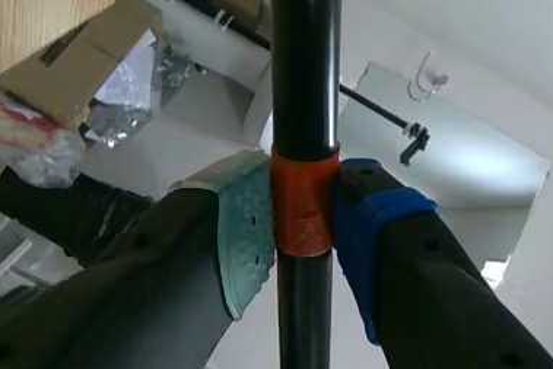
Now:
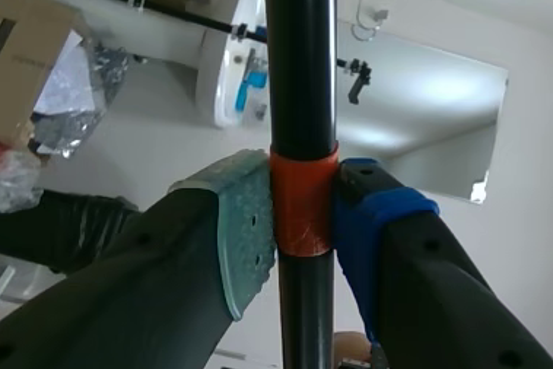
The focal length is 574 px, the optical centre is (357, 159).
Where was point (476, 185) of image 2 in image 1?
[494, 265]
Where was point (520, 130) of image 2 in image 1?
[550, 223]
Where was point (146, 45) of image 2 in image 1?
[211, 58]
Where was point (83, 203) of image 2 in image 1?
[113, 195]
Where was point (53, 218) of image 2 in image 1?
[81, 202]
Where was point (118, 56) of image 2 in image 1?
[183, 62]
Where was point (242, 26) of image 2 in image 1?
hidden
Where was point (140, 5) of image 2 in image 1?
[225, 24]
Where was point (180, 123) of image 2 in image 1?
[223, 139]
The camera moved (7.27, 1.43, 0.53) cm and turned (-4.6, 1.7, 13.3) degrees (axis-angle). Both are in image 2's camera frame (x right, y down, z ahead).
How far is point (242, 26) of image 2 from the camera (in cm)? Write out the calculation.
Same point in image 1: hidden, so can't triangulate
Estimated depth ≈ 146.8 cm
